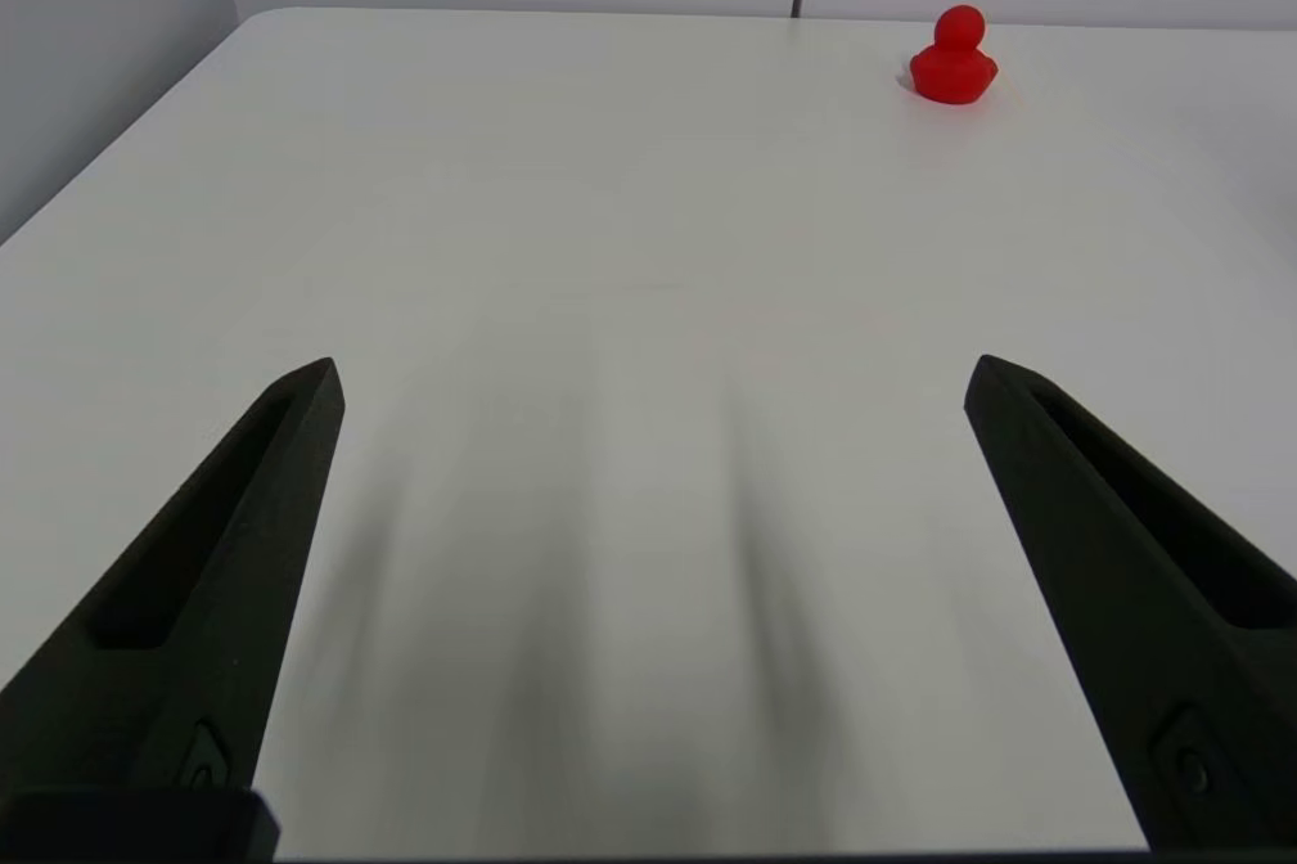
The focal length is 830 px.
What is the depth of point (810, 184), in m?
0.392
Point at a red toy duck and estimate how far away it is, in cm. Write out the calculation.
Location: (954, 71)
Edge pixels: (935, 42), (991, 80)
Size in pixels = sqrt((991 - 935)^2 + (80 - 42)^2) = 68 px
True size ≈ 3.8 cm
Distance from the camera = focal length * true size / size in pixels = 830 * 3.8 / 68 = 46.4 cm
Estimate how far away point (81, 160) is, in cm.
40.7
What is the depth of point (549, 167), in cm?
40.0
